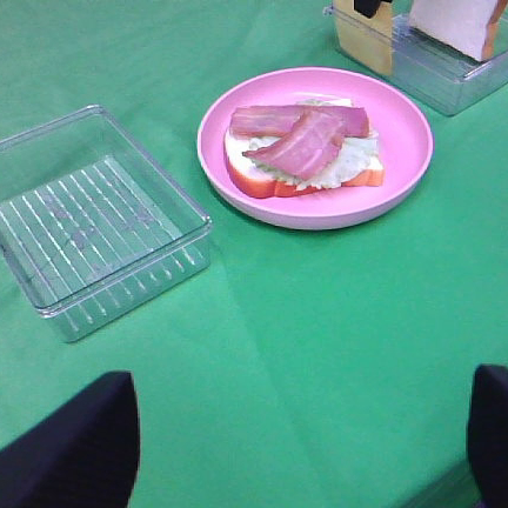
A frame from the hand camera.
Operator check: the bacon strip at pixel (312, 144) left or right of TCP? From what I can see, right.
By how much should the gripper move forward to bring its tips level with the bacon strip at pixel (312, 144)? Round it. Estimated 40 centimetres.
